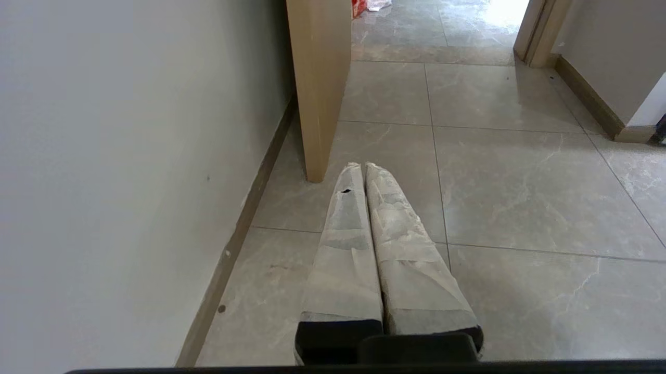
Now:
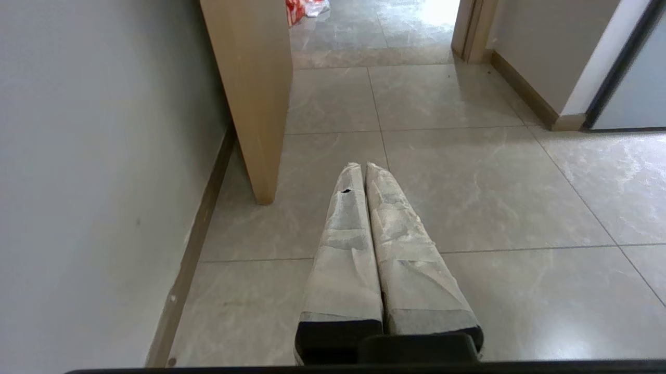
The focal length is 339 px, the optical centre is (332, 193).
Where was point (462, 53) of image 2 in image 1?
[524, 56]
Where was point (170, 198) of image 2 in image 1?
[234, 163]
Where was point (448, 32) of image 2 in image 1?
[512, 34]
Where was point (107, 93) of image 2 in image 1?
[198, 60]
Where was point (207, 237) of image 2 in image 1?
[260, 206]
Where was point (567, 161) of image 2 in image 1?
[628, 173]
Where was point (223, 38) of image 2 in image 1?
[299, 19]
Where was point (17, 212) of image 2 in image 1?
[129, 148]
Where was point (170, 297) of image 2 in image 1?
[225, 252]
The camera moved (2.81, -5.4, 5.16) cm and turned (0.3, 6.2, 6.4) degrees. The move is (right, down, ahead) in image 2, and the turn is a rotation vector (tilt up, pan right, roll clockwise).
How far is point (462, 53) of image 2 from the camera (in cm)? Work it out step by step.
Same point in image 1: (524, 56)
Lens distortion: small
Corrected for the turn = (524, 56) rotated by (-0.3, -6.2, -6.4) degrees = (463, 47)
Parallax in y = 47 - 53 = -6 px, too small to triangulate
Depth ≈ 183.5 cm
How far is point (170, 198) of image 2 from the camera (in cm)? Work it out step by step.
Same point in image 1: (234, 163)
Lens distortion: small
Corrected for the turn = (234, 163) rotated by (-0.3, -6.2, -6.4) degrees = (190, 177)
Parallax in y = 177 - 198 = -21 px
Pixels from centre = 177 - 193 = -16 px
Depth = (focal length × move down - pixels from centre × move ahead) / parallax = (339 × (-5.4) - (-16) × 5.16) / (-21) = (-1830.6 - (-82.56)) / (-21) = -1748.04 / (-21) = 83.2 cm
